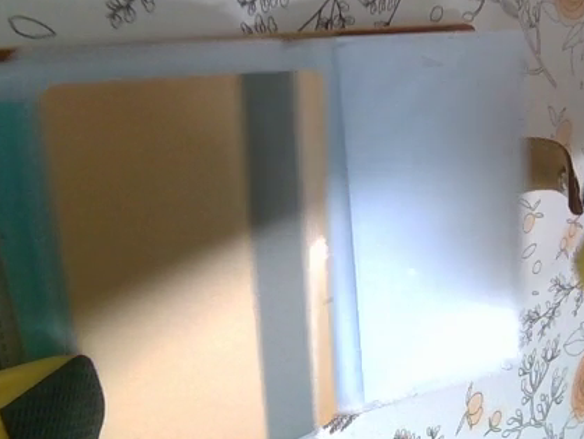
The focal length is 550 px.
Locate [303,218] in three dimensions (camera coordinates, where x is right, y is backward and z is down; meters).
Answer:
(0.003, -0.121, 0.000)

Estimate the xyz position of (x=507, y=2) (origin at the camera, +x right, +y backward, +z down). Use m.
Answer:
(0.075, -0.178, -0.076)

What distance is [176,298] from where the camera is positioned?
108mm

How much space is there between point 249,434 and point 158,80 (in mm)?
78

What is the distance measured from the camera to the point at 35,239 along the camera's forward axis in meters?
0.094

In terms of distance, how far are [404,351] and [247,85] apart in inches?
3.29

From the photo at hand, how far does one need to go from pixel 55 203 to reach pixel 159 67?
0.099 feet

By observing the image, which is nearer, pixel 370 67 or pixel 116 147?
pixel 116 147

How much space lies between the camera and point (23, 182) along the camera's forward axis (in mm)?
91

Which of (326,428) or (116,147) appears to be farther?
(326,428)

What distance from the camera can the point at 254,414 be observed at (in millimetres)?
124

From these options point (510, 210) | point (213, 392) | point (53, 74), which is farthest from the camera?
point (510, 210)

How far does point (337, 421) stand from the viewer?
0.163m

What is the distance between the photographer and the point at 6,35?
0.096m

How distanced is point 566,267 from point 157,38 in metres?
0.205

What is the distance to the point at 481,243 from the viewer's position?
0.466 ft

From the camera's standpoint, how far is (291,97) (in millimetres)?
113

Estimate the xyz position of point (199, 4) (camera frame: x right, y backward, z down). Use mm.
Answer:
(-20, -115, -46)

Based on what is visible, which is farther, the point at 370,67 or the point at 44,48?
the point at 370,67

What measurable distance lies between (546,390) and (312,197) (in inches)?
7.35

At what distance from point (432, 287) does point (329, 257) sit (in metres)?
0.032

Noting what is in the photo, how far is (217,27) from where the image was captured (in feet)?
0.387

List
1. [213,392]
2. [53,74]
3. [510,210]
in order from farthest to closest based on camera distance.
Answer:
[510,210] → [213,392] → [53,74]
